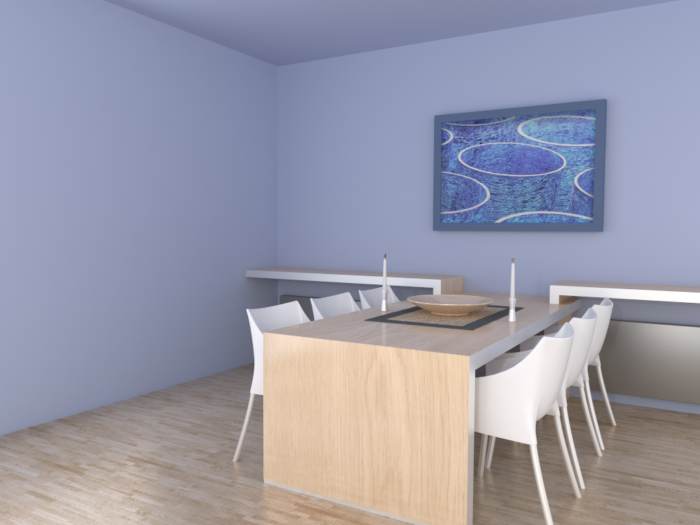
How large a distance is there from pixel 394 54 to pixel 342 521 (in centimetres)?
376

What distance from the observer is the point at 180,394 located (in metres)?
4.38

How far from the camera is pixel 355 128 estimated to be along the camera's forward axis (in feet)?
17.1

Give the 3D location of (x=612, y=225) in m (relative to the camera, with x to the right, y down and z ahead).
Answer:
(1.82, -0.26, 4.20)

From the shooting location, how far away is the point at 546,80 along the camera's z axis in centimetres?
438

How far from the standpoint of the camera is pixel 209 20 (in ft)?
14.3

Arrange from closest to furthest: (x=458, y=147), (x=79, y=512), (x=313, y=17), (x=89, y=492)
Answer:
1. (x=79, y=512)
2. (x=89, y=492)
3. (x=313, y=17)
4. (x=458, y=147)

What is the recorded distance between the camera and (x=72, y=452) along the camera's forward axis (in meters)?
3.25

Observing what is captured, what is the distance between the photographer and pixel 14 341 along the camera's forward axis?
3.55 meters

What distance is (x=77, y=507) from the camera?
8.54 ft

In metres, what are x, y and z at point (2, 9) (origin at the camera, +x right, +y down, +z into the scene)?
(-1.97, -1.43, 3.43)

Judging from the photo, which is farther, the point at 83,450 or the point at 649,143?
the point at 649,143

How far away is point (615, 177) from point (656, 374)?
4.44 feet

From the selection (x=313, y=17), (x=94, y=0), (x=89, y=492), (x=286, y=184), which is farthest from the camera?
(x=286, y=184)

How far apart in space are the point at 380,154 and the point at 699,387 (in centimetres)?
288

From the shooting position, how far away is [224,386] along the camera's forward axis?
4614mm

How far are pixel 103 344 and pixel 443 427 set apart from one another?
2.64m

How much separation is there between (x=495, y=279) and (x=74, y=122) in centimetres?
314

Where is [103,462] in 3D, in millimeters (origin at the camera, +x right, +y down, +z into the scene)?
(-1263, 1025, 3106)

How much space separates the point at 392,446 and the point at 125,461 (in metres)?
1.49

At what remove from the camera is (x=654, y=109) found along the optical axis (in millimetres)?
4038

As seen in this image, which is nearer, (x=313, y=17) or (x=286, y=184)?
(x=313, y=17)

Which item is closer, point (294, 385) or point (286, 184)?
point (294, 385)
